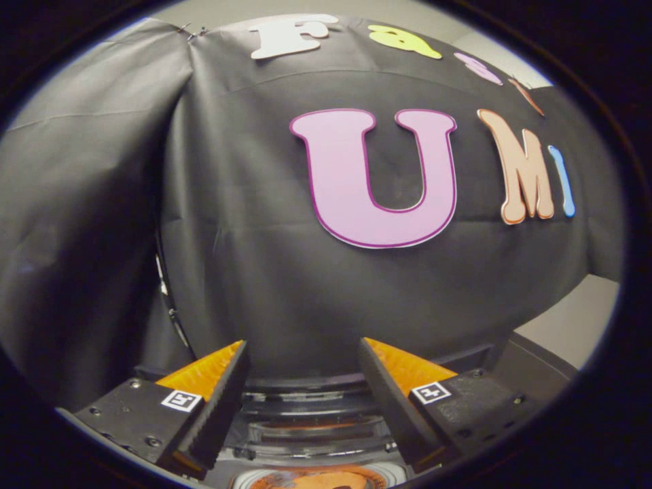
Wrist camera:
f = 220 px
Prompt: Give me the depth of the spot at (x=485, y=172). (Unit: millimetres) Digits only.
Response: 297

Prompt: How much distance separates the camera from the spot at (x=340, y=128), in millimetres? Digits only.
Response: 291

Prompt: Distance of the spot at (x=390, y=319) from the lens, in millimetres? Digits only.
Response: 326

Prompt: What is the distance between the camera and the spot at (x=361, y=223), in millimetres? Digits only.
Response: 309

Prompt: From the viewpoint of this shot, is the spot at (x=171, y=146) under 600 mm away? (Y/N)
Response: Y

Prompt: distance from camera to the spot at (x=254, y=287), in millimetres? Digits only.
Response: 318

Prompt: Is the spot at (x=399, y=166) less than 600 mm out from the lens? (Y/N)
Response: Y

Prompt: Straight-line distance, the spot at (x=485, y=172) to the spot at (x=254, y=287), in millimetres? Digits only.
Response: 449

